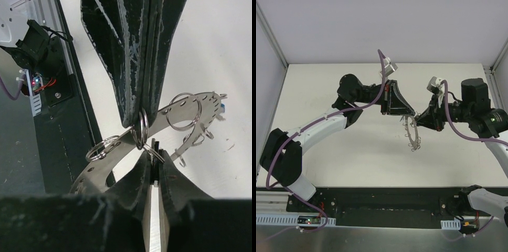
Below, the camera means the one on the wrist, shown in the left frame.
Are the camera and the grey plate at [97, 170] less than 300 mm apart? yes
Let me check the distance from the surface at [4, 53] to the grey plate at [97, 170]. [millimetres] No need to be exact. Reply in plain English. Around 692 mm, point to point.
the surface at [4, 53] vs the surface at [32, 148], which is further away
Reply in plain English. That would be the surface at [4, 53].
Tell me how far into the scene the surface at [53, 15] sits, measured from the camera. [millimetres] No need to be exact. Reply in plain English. It's about 678 mm away.
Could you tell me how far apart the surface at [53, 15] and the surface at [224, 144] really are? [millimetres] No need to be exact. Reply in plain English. Roughly 588 mm in a straight line.
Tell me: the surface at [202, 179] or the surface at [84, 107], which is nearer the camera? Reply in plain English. The surface at [202, 179] is closest.
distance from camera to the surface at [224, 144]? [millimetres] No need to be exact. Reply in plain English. Around 406 mm.
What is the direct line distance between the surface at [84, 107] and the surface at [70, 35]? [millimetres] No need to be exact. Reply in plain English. About 220 mm, straight-line.
